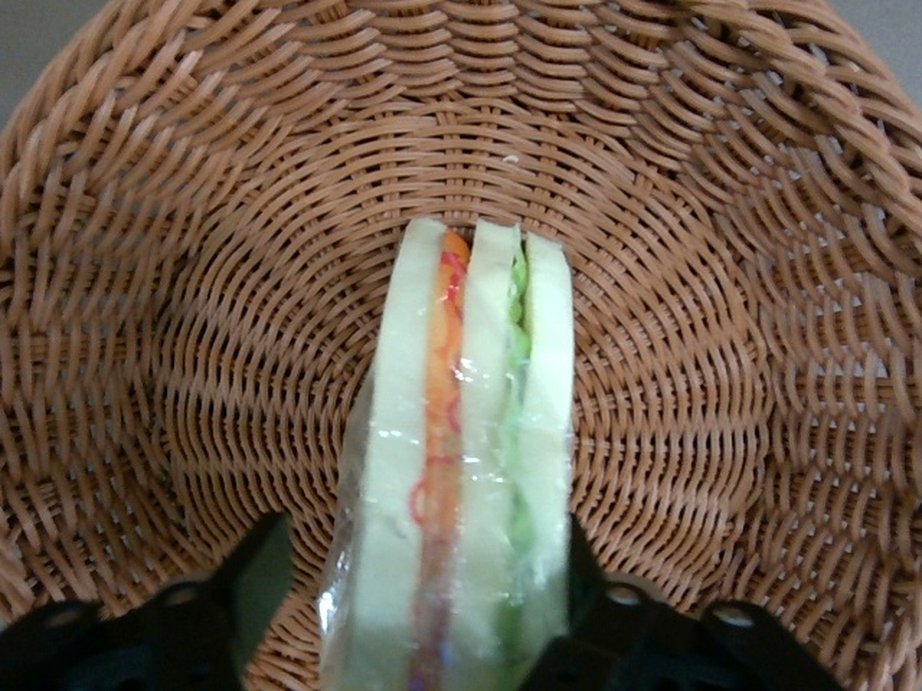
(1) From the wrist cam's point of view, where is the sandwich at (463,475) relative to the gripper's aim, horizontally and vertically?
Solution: That's 1.2cm to the right and 3.1cm up.
